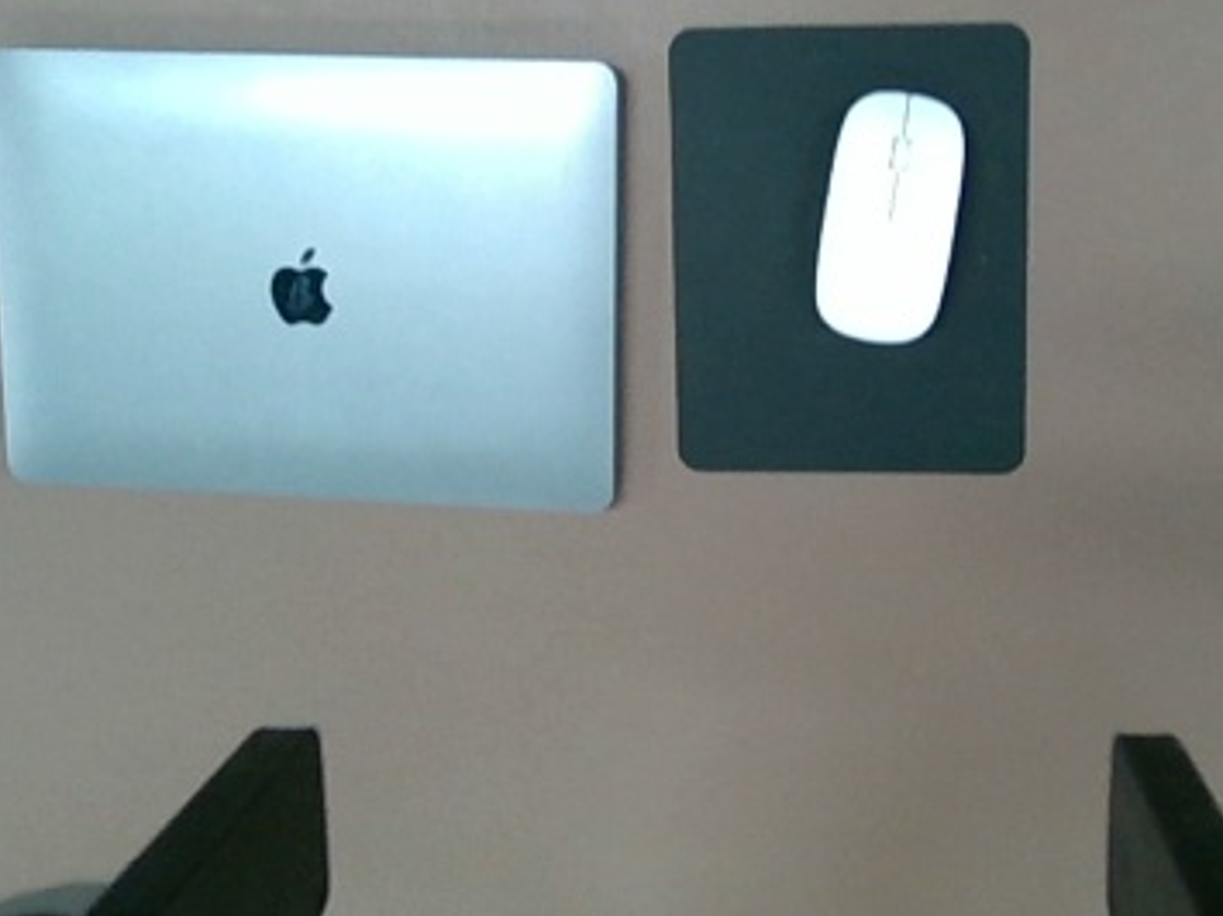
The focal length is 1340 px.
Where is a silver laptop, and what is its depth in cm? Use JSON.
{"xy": [294, 273], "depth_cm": 63.0}
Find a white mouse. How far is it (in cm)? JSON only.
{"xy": [900, 146], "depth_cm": 58.4}
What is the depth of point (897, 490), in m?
0.635
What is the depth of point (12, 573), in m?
0.668
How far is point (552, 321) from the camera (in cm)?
62.5
